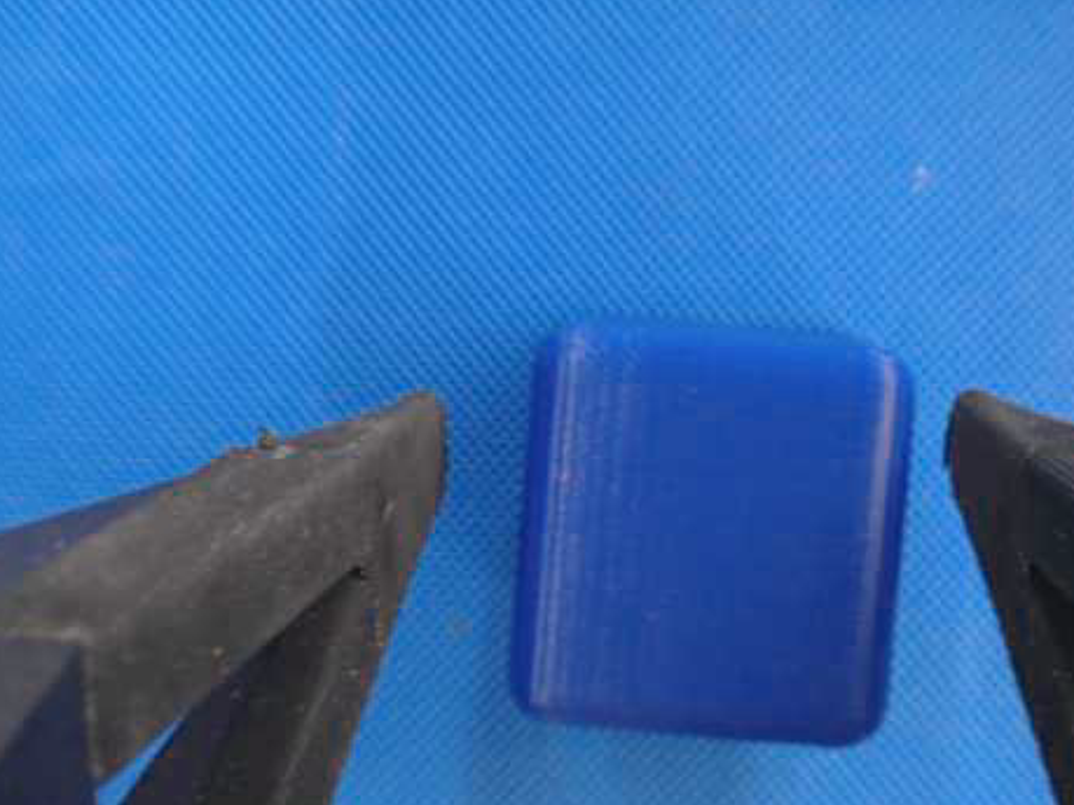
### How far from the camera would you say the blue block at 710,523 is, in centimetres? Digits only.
13.6

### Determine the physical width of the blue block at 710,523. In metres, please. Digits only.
0.035

